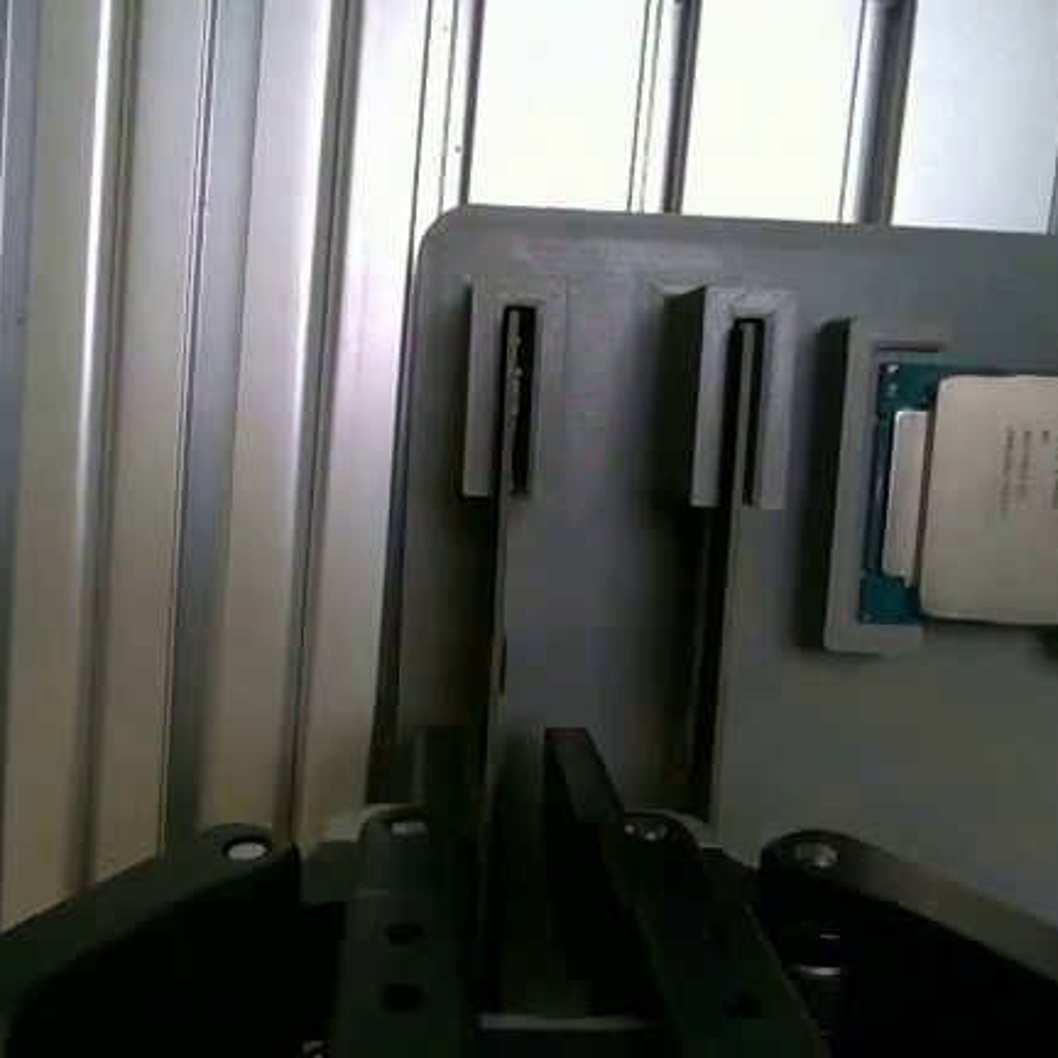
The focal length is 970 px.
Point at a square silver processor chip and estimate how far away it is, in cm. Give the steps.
Position in the image: (1034, 500)
Edge pixels: (1024, 623), (1046, 379)
Apparent size = sqrt((1046 - 1024)^2 + (623 - 379)^2) = 245 px
Physical size ≈ 4.2 cm
Distance = focal length * physical size / apparent size = 970 * 4.2 / 245 = 16.6 cm
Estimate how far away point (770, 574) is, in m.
0.176
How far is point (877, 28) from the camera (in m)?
0.178
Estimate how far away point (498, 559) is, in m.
0.165
